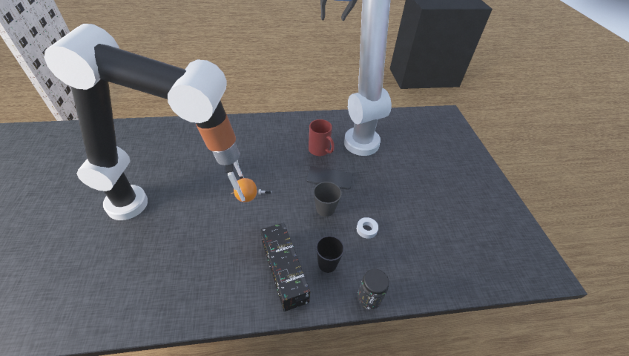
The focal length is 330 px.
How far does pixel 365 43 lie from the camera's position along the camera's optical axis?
976mm

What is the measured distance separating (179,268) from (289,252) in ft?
1.00

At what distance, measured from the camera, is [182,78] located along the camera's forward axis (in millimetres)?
630

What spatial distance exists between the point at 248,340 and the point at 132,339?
0.97m

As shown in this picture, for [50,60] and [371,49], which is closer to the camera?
[50,60]

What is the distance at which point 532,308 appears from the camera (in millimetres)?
1800

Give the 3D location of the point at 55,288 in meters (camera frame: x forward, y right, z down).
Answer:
(0.833, -0.653, 0.279)

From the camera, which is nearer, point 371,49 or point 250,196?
point 250,196

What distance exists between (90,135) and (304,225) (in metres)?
0.59

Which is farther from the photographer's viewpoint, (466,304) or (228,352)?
(228,352)

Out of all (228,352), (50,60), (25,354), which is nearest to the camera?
(50,60)

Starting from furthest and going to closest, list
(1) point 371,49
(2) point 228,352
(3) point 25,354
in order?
(2) point 228,352 > (1) point 371,49 > (3) point 25,354

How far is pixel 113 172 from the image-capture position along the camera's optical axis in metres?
0.87

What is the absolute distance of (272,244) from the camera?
0.87 meters

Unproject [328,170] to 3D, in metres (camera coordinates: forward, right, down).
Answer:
(1.144, 0.050, -0.027)

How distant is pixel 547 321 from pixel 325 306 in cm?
158.6

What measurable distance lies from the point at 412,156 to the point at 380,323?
38.03 inches

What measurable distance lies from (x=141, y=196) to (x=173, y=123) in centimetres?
39.5

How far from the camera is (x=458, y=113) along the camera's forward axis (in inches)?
55.78

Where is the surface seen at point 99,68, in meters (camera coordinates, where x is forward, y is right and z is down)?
(0.624, -0.405, -0.207)

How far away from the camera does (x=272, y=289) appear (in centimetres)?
85.7

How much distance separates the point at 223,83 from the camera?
27.08 inches

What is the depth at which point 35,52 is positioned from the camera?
79.70 inches
